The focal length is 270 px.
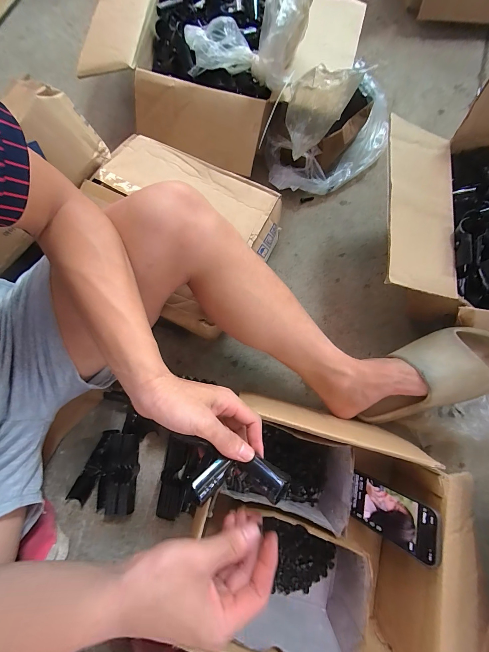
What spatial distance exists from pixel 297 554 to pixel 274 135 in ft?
2.58

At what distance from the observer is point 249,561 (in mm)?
264

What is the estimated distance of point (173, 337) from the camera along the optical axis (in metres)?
0.55

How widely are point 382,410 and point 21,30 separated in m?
1.34

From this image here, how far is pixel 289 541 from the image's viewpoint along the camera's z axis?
0.46 metres

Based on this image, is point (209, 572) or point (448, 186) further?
point (448, 186)

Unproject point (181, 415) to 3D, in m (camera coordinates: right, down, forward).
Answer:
(-0.060, 0.086, 0.258)

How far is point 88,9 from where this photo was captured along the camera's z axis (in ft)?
2.43

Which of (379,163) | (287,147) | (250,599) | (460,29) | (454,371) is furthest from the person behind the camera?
(460,29)

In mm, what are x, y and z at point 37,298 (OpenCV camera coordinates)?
(-279, -38, 356)

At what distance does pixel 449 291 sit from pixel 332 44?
50.7 cm

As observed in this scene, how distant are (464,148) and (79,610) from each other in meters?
0.83

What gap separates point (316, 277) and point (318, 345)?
0.20m

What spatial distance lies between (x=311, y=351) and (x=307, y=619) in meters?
0.42

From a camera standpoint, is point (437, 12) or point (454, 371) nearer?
point (454, 371)

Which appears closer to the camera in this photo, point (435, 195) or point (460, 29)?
point (435, 195)

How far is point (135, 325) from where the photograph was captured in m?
0.28

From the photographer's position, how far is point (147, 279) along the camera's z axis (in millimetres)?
350

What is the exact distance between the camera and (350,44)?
1.607 feet

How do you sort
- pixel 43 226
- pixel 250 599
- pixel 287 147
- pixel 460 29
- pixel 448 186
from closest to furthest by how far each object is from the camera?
pixel 250 599, pixel 43 226, pixel 448 186, pixel 287 147, pixel 460 29

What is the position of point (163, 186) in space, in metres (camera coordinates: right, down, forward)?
(-0.098, -0.170, 0.316)

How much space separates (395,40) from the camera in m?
0.67

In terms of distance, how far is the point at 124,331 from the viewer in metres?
0.27
